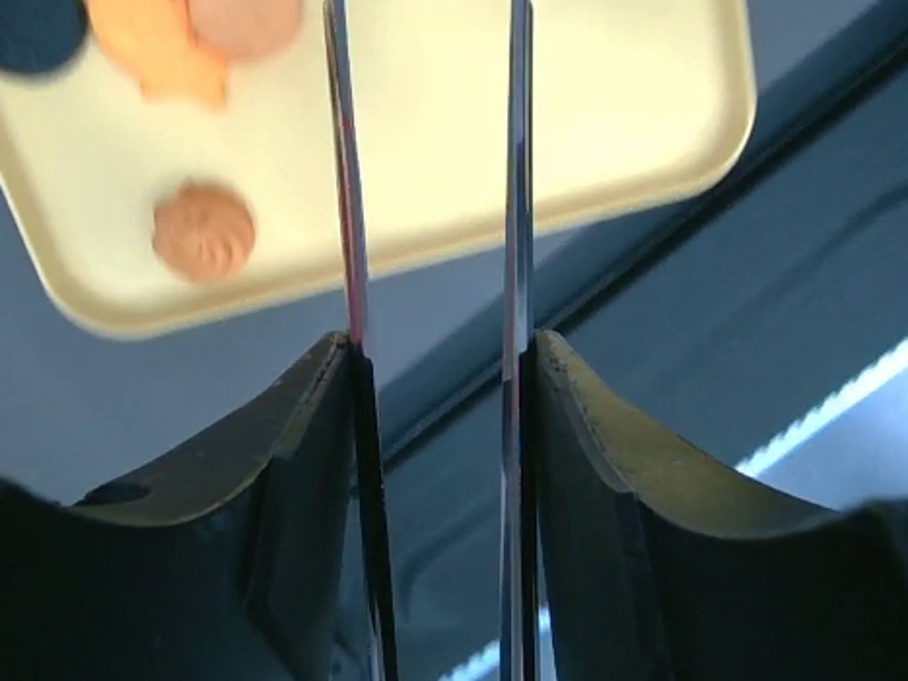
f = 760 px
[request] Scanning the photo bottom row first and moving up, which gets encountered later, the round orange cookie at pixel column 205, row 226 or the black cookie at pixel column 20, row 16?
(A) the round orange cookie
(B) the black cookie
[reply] B
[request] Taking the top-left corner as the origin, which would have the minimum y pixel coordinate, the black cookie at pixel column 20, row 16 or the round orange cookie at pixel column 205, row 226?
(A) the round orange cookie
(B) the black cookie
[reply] B
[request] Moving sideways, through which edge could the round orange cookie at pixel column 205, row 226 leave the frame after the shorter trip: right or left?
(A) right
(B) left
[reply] B
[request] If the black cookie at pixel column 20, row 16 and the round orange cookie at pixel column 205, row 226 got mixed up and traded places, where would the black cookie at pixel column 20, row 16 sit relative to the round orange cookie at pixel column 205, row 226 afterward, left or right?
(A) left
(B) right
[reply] B
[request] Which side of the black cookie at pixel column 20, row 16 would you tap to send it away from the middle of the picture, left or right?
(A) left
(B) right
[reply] B
